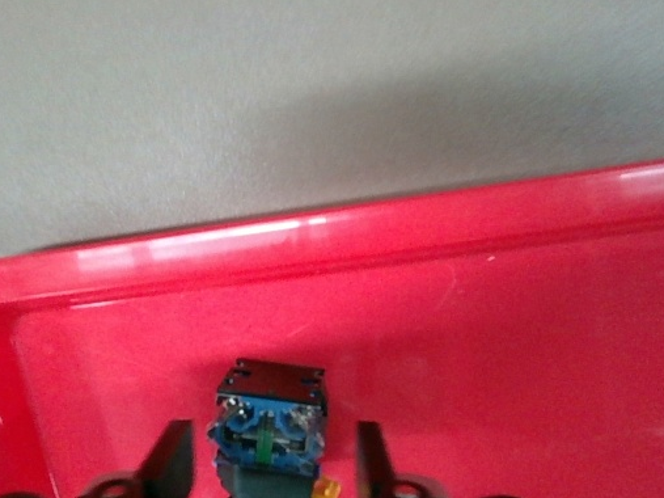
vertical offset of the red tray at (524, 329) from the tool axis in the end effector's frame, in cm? 4.4 up
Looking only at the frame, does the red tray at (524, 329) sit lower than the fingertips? no
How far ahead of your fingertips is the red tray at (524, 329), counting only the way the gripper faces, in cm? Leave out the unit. 0.9
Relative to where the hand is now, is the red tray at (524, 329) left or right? right
